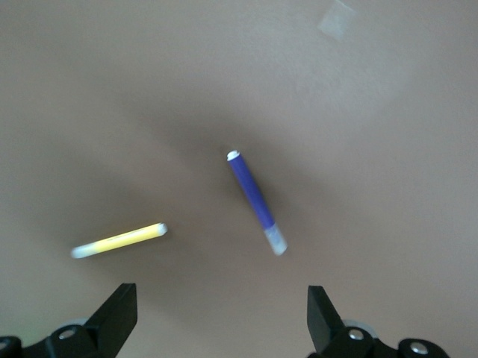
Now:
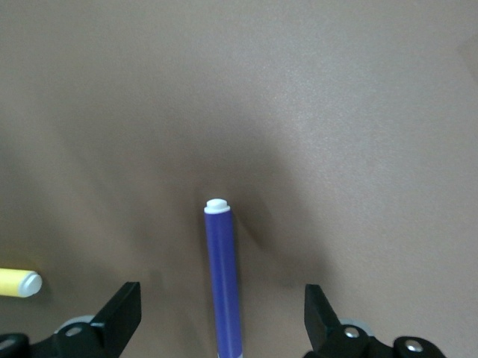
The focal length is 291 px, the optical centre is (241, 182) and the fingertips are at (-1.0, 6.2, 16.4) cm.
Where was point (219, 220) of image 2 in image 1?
[236, 162]
